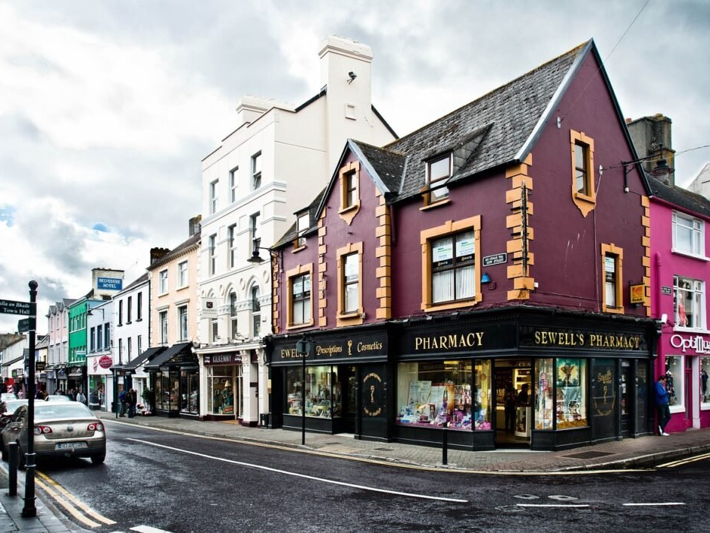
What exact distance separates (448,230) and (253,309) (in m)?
13.3

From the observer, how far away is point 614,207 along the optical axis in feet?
65.0

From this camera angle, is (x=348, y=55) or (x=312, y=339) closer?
(x=312, y=339)

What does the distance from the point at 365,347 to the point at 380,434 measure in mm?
2724

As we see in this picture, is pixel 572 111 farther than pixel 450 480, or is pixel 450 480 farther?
pixel 572 111

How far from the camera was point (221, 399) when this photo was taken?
31902mm

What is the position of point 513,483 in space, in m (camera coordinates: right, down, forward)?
(2.99, 4.10, 12.25)

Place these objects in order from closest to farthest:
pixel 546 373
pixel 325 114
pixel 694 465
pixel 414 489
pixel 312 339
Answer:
pixel 414 489
pixel 694 465
pixel 546 373
pixel 312 339
pixel 325 114

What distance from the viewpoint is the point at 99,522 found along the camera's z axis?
30.4 feet

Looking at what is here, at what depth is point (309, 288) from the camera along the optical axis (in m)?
25.1

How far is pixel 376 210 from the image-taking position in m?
21.0

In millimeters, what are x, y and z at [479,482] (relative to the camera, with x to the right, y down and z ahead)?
(2365, 4110, 12332)

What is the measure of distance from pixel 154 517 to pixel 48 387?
67.9 meters

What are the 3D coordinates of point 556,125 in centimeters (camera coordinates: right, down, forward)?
(563, -393, 1808)

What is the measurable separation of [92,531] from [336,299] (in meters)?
14.7

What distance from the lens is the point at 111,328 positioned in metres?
49.5

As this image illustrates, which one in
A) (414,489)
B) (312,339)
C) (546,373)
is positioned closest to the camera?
(414,489)

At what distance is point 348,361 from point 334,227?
490cm

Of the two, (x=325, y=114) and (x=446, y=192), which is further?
(x=325, y=114)

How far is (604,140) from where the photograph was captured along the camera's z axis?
1983 centimetres

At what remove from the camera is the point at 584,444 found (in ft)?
56.6

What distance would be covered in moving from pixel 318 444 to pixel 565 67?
1322 cm

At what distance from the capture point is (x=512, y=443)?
1757 cm
